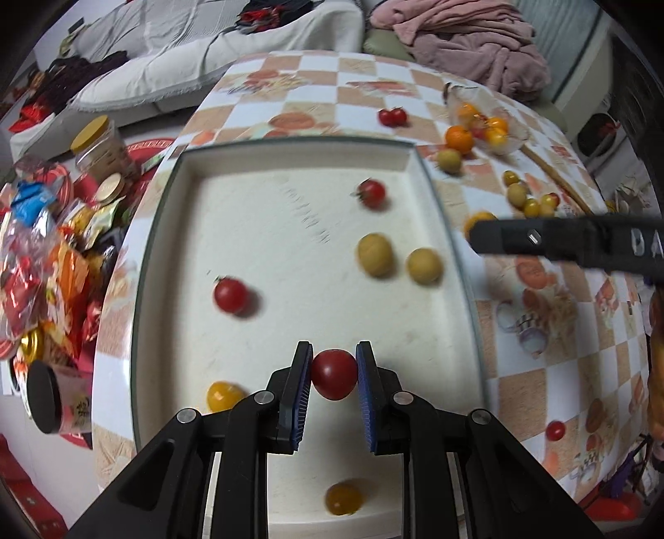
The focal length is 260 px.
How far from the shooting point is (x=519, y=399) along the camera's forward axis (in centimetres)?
15.3

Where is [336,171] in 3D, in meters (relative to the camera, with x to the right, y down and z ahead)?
(0.002, -0.100, 0.213)

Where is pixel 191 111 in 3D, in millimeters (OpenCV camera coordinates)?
(-811, -974, 1037)

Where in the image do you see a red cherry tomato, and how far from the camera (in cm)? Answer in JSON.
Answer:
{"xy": [334, 373], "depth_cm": 10.6}

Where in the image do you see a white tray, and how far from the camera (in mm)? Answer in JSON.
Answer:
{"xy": [291, 232], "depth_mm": 184}

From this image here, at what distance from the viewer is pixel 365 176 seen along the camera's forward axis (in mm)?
215

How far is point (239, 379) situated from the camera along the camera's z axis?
5.62 inches

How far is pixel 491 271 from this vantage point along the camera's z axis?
194mm

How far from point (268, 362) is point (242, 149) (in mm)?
169

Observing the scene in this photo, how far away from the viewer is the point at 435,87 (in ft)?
1.06

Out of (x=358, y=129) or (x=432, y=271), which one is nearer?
(x=432, y=271)

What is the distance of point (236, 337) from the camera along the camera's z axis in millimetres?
152

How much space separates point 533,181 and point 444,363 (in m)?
0.30

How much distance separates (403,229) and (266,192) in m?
0.12

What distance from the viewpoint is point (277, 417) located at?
0.246 ft

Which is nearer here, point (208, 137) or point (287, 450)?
point (287, 450)

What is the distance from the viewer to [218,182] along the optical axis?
200 mm

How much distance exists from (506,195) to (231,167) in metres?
0.29

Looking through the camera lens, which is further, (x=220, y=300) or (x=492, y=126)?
(x=492, y=126)

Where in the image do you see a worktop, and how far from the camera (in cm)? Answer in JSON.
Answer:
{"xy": [540, 373], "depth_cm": 16.2}
